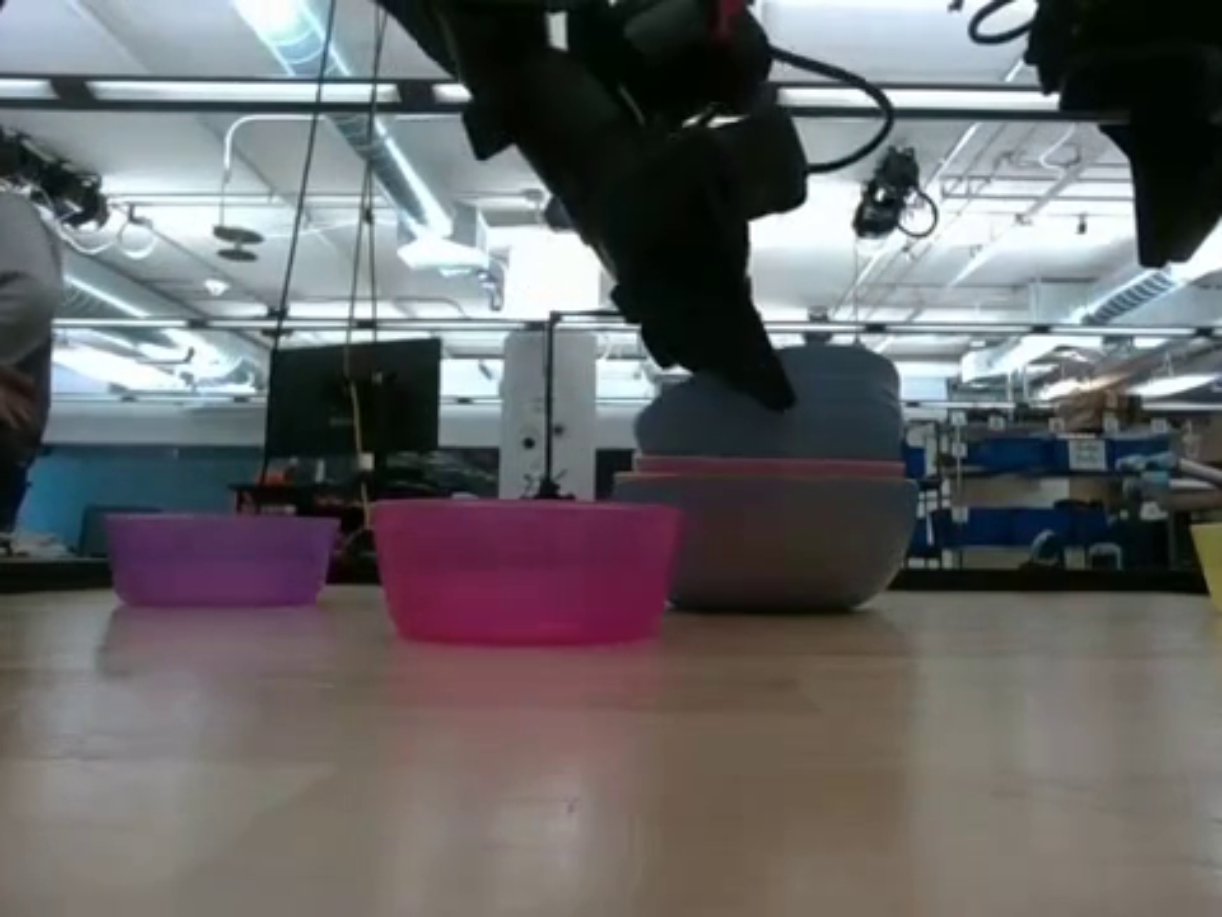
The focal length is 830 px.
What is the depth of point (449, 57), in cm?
43.9
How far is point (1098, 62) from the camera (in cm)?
36.2
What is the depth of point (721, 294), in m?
0.376
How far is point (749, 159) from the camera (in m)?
0.386
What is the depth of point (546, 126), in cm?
40.0
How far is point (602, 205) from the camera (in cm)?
31.7
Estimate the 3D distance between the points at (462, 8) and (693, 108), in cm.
12.1
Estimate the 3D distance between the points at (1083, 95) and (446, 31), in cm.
30.2
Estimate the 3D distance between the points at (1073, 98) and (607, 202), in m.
0.223
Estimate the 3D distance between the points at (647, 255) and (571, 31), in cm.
13.8
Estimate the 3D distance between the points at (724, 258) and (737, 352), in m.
0.042
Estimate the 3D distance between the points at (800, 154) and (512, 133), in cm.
14.5
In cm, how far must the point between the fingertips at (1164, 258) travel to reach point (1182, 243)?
1.6
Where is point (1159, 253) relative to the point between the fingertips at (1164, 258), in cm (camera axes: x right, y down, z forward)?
-1.3, 0.1, -1.7
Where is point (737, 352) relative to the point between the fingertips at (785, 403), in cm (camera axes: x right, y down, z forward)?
-2.5, -2.2, -1.9
